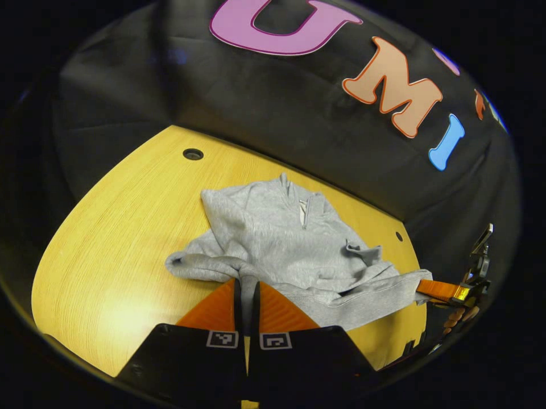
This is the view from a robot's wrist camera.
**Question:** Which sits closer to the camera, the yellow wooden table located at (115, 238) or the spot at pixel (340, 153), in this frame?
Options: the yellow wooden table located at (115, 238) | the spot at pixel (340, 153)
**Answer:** the yellow wooden table located at (115, 238)

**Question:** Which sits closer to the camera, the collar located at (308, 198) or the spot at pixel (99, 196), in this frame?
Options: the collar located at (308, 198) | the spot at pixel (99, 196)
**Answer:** the spot at pixel (99, 196)

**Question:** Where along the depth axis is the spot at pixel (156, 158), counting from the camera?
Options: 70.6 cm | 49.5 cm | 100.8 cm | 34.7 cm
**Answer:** 34.7 cm

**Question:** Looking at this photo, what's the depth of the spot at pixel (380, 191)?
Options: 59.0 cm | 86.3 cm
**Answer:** 59.0 cm

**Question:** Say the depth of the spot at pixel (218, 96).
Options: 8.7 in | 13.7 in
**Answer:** 13.7 in

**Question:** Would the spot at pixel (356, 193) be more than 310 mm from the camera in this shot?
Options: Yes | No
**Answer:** Yes

